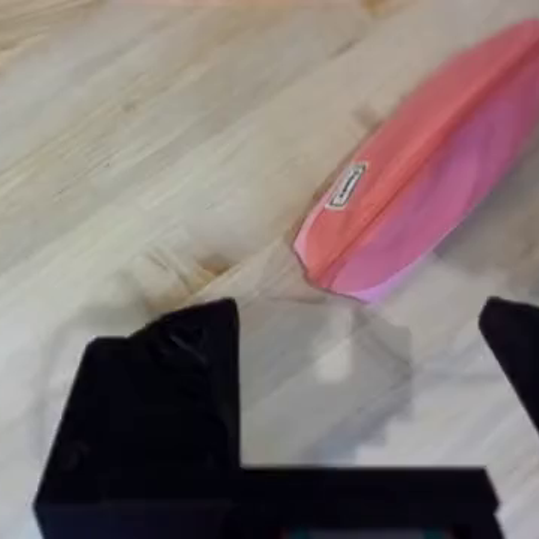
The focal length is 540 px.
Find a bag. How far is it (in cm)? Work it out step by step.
Position in the image: (422, 171)
Edge pixels: (393, 112), (483, 198)
Size in the image = √((483 - 393)² + (198 - 112)²) = 124 px
True size ≈ 8.2 cm
Distance = focal length · true size / size in the image = 540 · 8.2 / 124 = 35.7 cm
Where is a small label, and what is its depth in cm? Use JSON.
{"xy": [355, 171], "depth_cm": 37.5}
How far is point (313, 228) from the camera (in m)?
0.397
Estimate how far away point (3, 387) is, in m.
0.383
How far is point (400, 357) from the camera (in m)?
0.405
